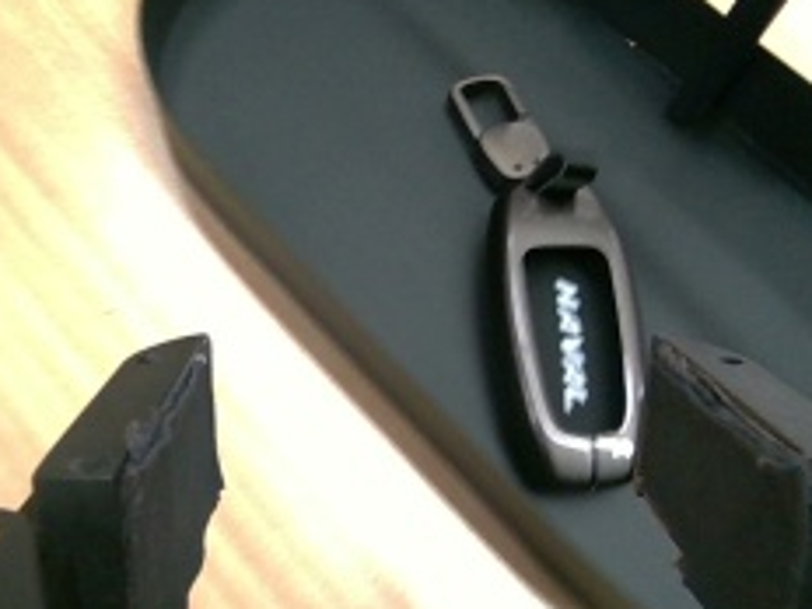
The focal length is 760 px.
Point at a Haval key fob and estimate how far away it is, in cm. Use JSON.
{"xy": [572, 327], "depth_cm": 21.0}
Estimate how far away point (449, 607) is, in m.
0.193
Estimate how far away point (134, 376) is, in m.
0.089
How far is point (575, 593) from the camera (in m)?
0.196
